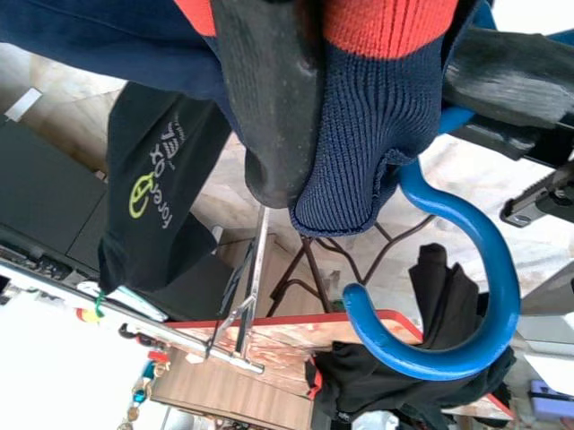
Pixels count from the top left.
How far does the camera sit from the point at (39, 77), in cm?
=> 123 cm
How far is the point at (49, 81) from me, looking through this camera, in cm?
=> 124 cm
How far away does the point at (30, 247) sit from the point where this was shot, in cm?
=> 116 cm
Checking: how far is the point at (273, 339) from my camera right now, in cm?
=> 92 cm
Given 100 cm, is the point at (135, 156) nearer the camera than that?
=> yes
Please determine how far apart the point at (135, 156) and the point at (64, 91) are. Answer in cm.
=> 95 cm
